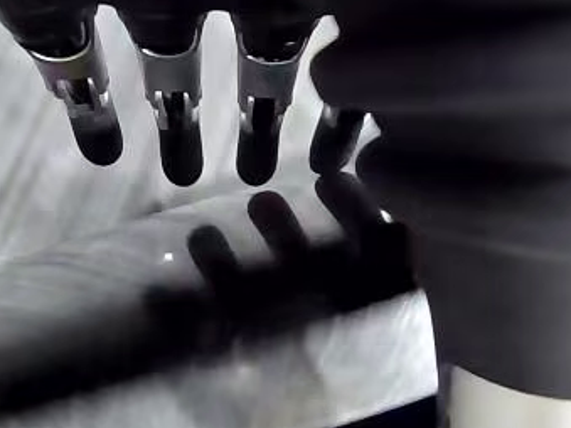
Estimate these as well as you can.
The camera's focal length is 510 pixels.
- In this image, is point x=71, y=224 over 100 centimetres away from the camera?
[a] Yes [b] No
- [b]
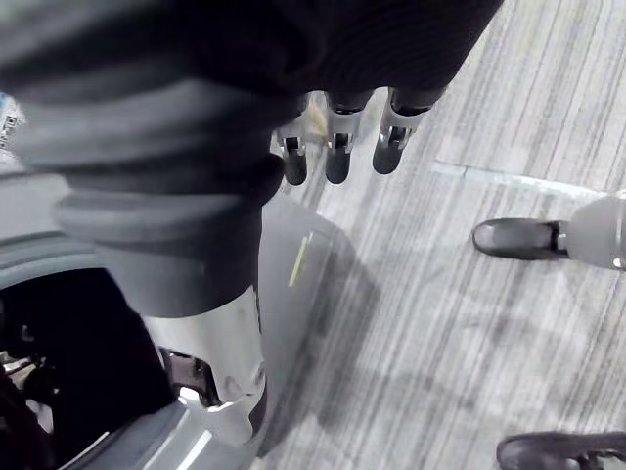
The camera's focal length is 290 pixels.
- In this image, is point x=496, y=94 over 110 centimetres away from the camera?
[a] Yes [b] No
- [b]
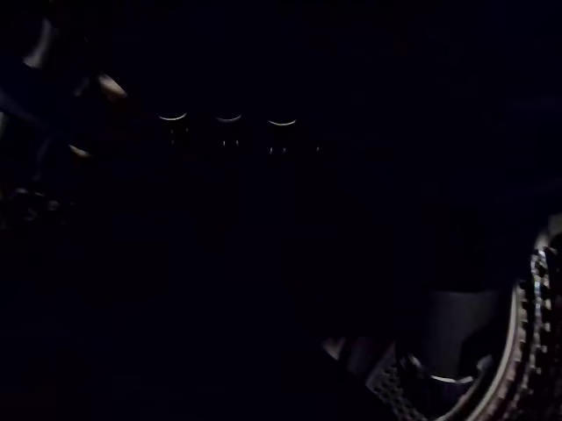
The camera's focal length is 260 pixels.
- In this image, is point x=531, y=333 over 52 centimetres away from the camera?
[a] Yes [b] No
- [b]
